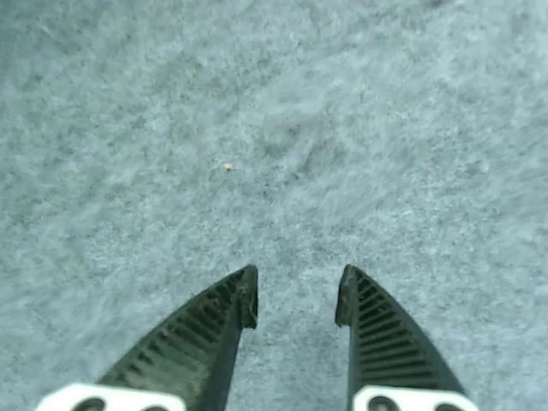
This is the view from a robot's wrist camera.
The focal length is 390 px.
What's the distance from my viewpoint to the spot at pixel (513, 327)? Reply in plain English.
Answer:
Along the camera's viewing axis, the spot at pixel (513, 327) is 13.8 cm out.
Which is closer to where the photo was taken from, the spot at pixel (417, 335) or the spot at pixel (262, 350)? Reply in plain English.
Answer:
Of the spot at pixel (417, 335) and the spot at pixel (262, 350), the lower depth value goes to the spot at pixel (417, 335).
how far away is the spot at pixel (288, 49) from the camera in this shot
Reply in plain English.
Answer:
From the viewpoint of this photo, the spot at pixel (288, 49) is 14.9 cm away.
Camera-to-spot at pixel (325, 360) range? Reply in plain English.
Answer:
The spot at pixel (325, 360) appears at a camera distance of 14.2 cm.
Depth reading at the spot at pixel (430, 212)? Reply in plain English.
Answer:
The distance from the camera to the spot at pixel (430, 212) is 14.0 cm.
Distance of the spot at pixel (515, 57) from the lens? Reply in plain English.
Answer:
The spot at pixel (515, 57) has a depth from the camera of 14.2 cm.
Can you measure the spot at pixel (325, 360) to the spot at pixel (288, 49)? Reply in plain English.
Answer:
The direct distance between the spot at pixel (325, 360) and the spot at pixel (288, 49) works out to 11.8 cm.
